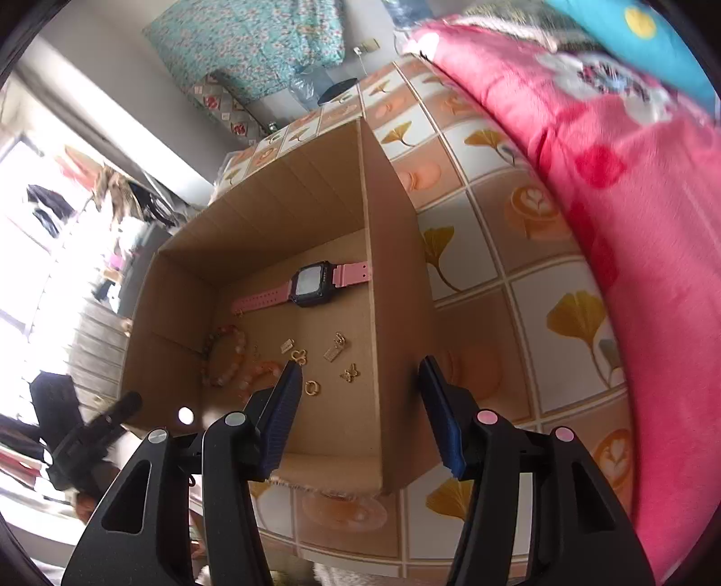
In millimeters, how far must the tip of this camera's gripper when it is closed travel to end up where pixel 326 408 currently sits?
104

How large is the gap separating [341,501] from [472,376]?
139 mm

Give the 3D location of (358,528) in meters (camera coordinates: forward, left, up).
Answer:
(0.157, -0.001, -0.175)

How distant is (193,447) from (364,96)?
22.87 inches

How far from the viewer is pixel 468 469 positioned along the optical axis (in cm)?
6.0

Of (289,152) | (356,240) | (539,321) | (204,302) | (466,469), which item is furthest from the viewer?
(204,302)

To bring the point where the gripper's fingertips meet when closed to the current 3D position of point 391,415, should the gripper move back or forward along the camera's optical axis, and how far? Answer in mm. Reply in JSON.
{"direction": "back", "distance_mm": 40}

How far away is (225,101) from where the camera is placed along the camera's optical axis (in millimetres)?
1326

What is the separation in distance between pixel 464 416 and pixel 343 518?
16.8 centimetres

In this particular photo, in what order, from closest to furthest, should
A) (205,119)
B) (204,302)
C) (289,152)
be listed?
(289,152), (204,302), (205,119)

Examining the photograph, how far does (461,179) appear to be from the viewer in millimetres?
231

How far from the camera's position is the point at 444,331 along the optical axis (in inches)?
7.66

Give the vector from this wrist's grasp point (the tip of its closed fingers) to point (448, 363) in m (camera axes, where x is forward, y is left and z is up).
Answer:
(0.054, -0.063, -0.010)

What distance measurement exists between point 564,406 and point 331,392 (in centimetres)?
17.5

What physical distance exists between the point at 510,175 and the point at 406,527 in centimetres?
29.4

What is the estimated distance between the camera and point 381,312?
0.103 meters

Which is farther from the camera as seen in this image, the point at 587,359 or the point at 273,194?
the point at 273,194

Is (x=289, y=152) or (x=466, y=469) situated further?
(x=289, y=152)

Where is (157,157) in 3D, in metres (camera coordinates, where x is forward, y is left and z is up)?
(1.215, 1.236, 0.871)

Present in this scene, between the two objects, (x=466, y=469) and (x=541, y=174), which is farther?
(x=541, y=174)

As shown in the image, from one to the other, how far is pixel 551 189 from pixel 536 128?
0.071m

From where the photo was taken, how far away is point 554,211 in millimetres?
174

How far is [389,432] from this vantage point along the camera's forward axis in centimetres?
8.5

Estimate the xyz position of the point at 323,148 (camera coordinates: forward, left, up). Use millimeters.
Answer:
(195, 27, 117)

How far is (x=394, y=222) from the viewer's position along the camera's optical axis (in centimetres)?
15.9

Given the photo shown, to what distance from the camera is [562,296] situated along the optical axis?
0.483ft

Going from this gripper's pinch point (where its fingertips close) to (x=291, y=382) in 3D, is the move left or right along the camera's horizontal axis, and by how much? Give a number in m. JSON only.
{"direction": "left", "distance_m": 0.027}
